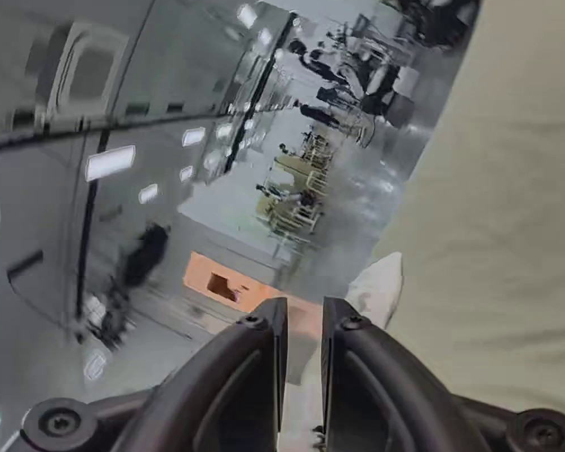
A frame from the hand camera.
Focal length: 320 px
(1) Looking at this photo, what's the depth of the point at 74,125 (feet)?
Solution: 11.4 feet
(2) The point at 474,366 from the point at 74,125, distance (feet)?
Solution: 14.9 feet
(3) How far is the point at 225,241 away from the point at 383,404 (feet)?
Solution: 23.7 feet
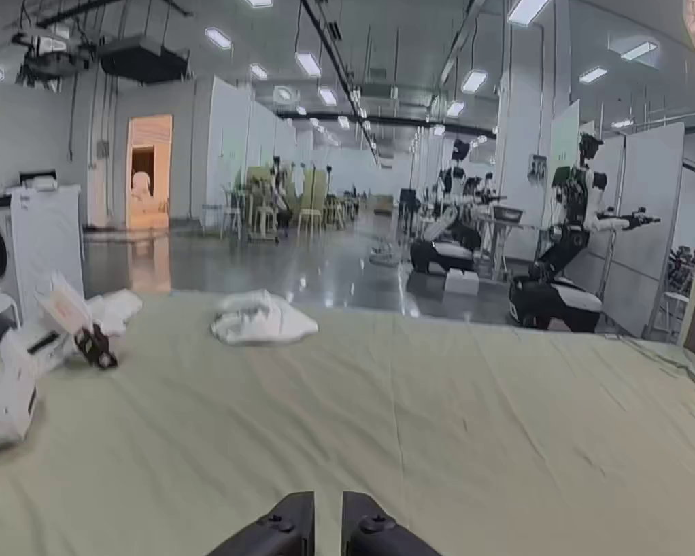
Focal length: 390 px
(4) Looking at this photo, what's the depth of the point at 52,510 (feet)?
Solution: 0.9 feet
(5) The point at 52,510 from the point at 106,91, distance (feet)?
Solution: 26.3 feet
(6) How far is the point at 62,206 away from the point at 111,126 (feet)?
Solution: 18.2 feet
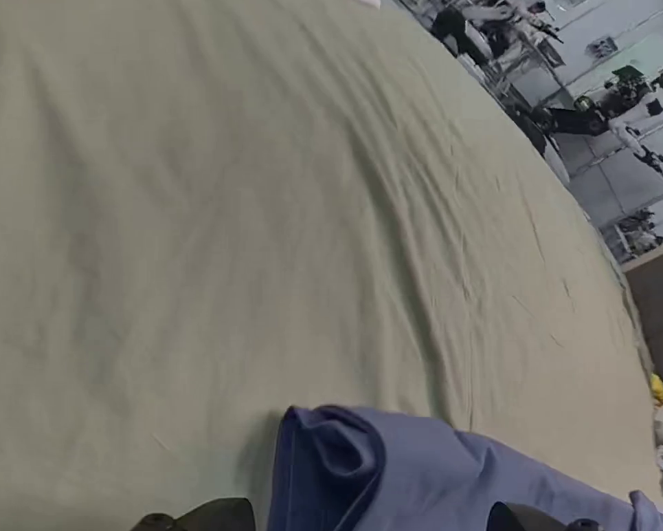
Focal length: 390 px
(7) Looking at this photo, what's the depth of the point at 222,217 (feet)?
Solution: 0.6 feet
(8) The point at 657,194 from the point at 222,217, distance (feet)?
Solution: 10.6 feet
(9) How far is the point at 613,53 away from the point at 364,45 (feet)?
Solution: 18.9 feet
